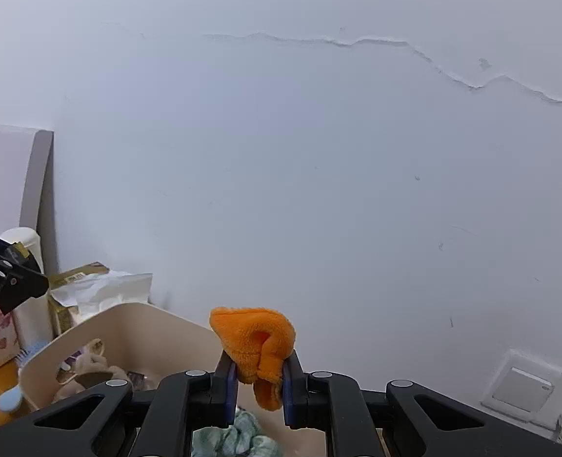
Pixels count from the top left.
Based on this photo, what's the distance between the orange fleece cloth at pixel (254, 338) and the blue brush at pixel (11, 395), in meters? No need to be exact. 0.42m
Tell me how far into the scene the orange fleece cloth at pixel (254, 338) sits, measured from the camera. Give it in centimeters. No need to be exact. 12cm
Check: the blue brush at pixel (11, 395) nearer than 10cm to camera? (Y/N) N
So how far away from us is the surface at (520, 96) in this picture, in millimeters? 301mm
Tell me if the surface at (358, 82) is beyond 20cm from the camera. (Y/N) Y
